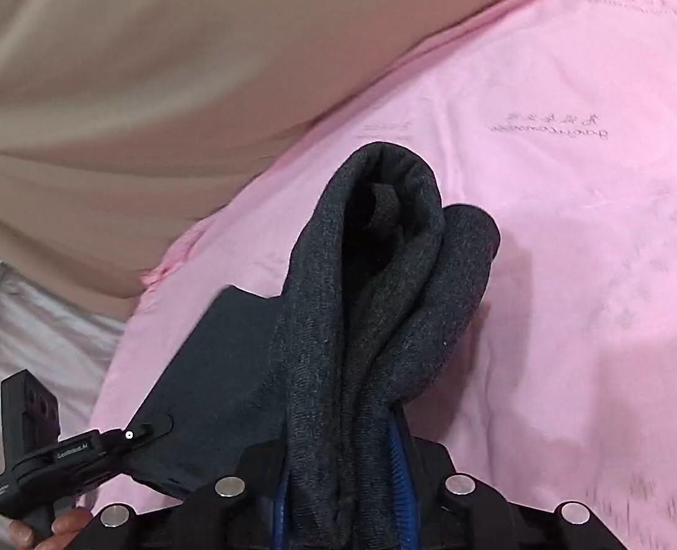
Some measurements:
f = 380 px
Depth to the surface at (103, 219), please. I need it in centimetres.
Around 70 cm.
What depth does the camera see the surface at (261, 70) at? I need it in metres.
The surface at (261, 70) sits about 0.39 m away.
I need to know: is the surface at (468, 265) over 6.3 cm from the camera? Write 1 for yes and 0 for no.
1
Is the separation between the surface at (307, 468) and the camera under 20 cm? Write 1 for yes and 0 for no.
1
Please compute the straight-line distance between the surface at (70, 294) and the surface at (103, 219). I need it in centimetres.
Approximately 31 cm.
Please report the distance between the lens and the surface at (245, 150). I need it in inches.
Roughly 22 in.
